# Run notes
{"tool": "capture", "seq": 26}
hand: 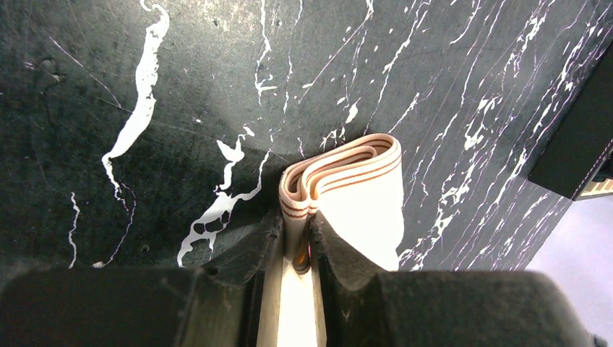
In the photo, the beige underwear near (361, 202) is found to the right of the gripper.
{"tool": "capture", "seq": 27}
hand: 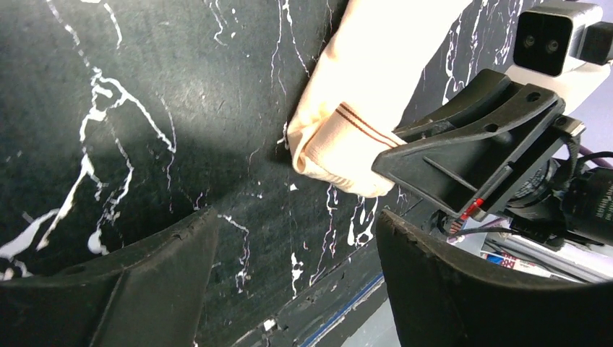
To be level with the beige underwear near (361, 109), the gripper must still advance 6.6 centimeters.
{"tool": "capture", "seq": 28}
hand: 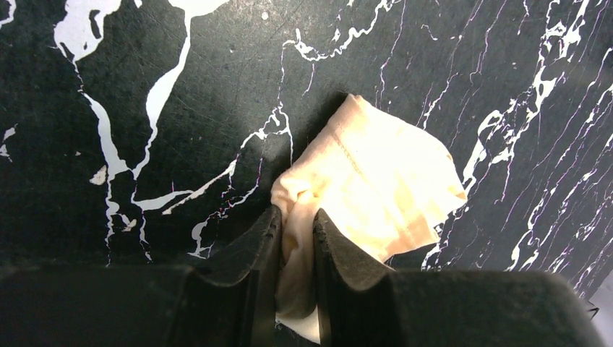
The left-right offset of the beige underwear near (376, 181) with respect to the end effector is 3.8 centimeters right.
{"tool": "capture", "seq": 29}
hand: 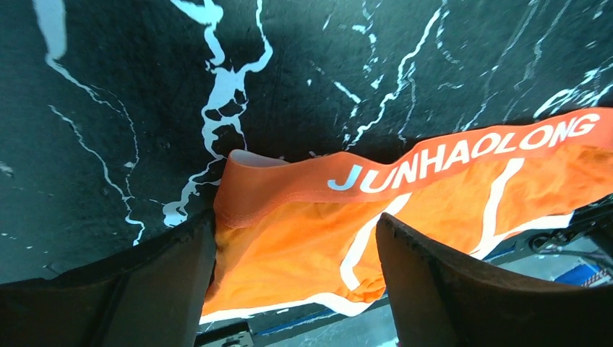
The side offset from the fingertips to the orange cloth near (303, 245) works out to 0.4 centimeters right.
